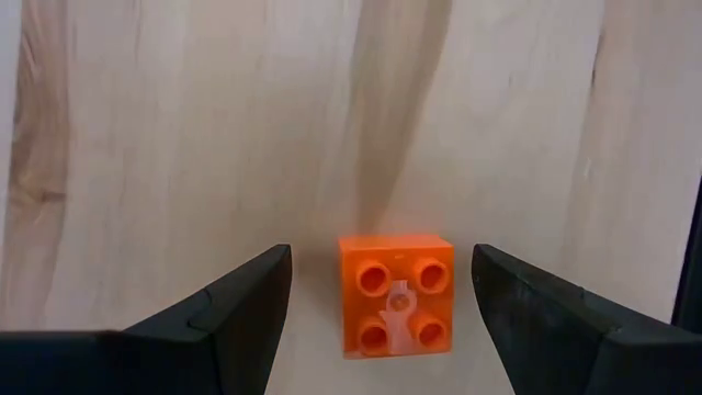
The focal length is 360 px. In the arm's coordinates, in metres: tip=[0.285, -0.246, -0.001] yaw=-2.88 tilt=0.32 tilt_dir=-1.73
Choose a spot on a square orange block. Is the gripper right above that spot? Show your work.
Square orange block: pixel (396, 295)
Going straight down, the gripper lands at: (386, 262)
Error right in the image ≈ 0.000 m
Error up in the image ≈ -0.006 m
Image right, in the arm's axes = (cos(yaw), sin(yaw)) = (cos(-2.88), sin(-2.88)) = (-0.966, -0.259)
Image up, in the arm's axes = (-sin(yaw), cos(yaw)) = (0.259, -0.966)
Move = error right × image right + error up × image up = 0.000 × (-0.966, -0.259) + (-0.006) × (0.259, -0.966) = (-0.002, 0.006) m
Target = tip + move = (0.285, -0.246) + (-0.002, 0.006) = (0.283, -0.240) m
Length of the move = √((-0.002)² + 0.006²) = 0.006 m
Lined up (within 0.02 m)? 0.006 < 0.02, so yes
